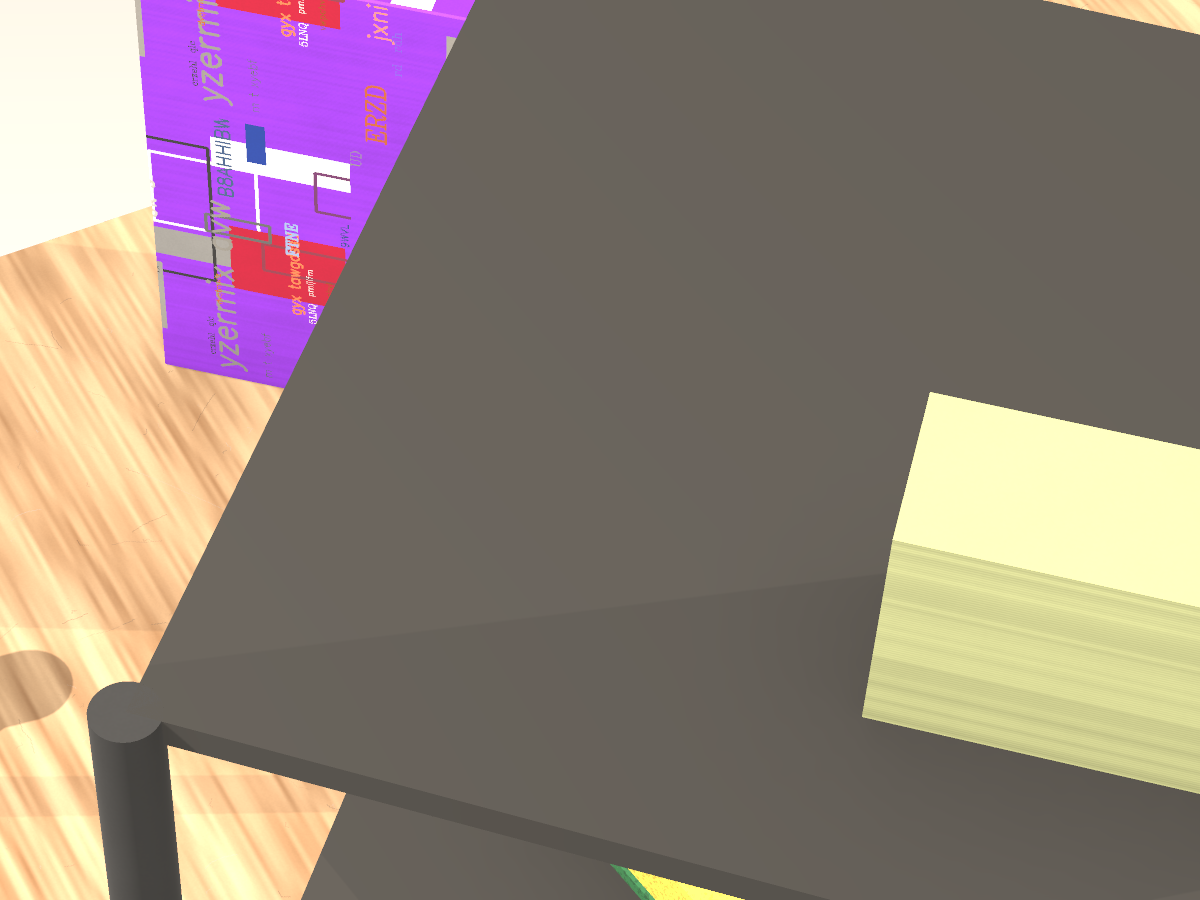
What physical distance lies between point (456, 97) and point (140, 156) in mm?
1890

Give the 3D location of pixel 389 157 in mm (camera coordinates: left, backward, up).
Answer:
(76, -1164, 106)

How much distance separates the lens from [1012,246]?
2.501 feet

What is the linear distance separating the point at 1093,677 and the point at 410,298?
193 millimetres

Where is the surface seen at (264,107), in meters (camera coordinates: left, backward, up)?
(0.121, -1.160, 0.124)

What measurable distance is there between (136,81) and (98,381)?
147.1cm

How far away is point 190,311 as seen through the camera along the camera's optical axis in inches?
49.23

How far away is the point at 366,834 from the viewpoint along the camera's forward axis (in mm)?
883

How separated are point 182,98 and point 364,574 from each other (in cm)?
51.3

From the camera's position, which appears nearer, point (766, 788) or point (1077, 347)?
point (766, 788)

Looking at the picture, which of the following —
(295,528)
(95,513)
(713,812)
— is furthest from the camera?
(95,513)

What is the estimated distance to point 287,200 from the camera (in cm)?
119.3

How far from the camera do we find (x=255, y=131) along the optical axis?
1.170 m

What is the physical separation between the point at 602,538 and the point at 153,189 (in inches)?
21.57

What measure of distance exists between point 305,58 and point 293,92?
1.8 cm

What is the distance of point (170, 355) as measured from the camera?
1.272 metres

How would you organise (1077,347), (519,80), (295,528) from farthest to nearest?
(519,80) > (1077,347) > (295,528)

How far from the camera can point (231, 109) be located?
45.86 inches

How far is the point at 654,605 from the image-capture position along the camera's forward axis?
0.685 metres

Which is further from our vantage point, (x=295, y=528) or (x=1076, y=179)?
(x=1076, y=179)

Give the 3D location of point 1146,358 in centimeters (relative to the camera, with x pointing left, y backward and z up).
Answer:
(-12.6, -74.0, 2.1)

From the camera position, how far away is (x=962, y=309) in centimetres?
74.8

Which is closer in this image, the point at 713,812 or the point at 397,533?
the point at 713,812
